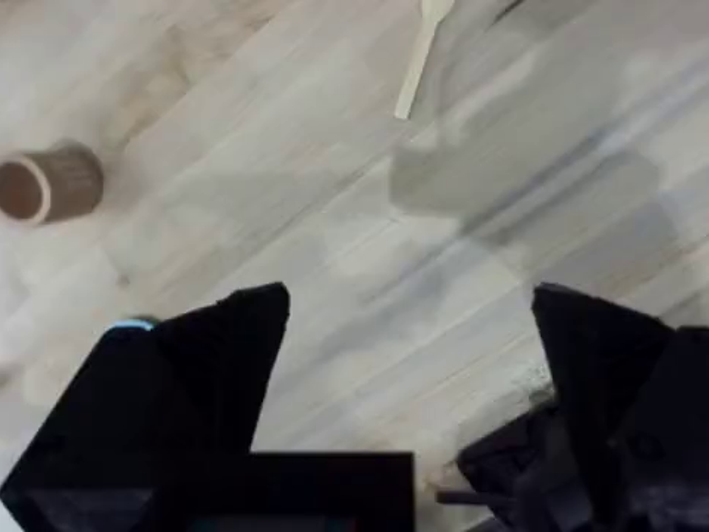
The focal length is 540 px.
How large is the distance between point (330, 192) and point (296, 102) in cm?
7.6

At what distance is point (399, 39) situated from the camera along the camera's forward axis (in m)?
0.406

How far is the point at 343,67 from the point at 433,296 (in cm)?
19.7

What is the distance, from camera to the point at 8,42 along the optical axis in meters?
0.475

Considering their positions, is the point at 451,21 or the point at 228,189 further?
the point at 228,189

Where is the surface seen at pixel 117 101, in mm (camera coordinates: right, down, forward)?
(-195, -137, 467)

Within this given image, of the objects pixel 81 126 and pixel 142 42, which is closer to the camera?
pixel 142 42

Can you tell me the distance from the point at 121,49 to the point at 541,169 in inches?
13.81

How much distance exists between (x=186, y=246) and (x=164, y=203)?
0.041 metres

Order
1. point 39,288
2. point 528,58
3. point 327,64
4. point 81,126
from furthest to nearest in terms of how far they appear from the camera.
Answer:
point 39,288 → point 81,126 → point 327,64 → point 528,58

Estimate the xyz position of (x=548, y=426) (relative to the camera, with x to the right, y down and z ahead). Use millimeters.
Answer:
(156, 128, 421)

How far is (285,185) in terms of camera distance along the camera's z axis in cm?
45.3

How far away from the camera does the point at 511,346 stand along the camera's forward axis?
1.460 feet

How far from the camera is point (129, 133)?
47.2cm

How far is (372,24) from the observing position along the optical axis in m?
0.408

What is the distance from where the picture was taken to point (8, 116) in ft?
1.612

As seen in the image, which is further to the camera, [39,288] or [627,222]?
[39,288]

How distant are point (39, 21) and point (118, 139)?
11.1 cm

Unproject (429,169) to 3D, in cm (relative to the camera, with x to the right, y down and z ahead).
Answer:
(6.0, -7.7, 42.5)

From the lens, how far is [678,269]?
1.315 feet

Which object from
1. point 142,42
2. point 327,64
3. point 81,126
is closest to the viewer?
point 327,64

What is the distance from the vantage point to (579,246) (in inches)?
16.28

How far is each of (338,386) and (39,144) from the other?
0.334 m
